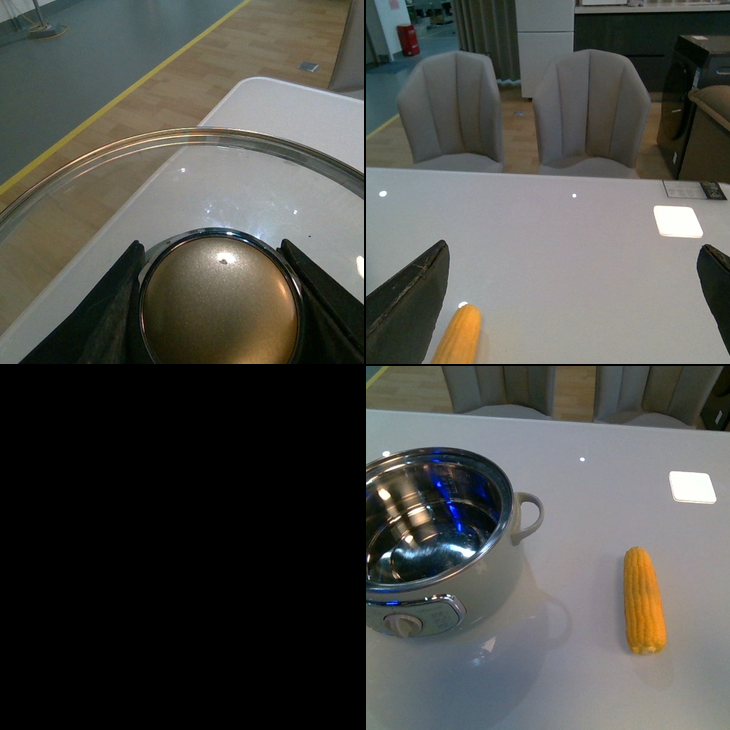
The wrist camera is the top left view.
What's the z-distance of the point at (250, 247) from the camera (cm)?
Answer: It's 8.3cm away.
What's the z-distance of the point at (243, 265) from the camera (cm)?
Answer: It's 8.0cm away.
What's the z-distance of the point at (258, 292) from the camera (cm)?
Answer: It's 7.6cm away.
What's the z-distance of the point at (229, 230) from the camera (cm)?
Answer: It's 8.7cm away.
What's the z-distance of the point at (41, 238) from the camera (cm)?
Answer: It's 16.5cm away.
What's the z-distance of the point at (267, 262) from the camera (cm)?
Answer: It's 8.1cm away.
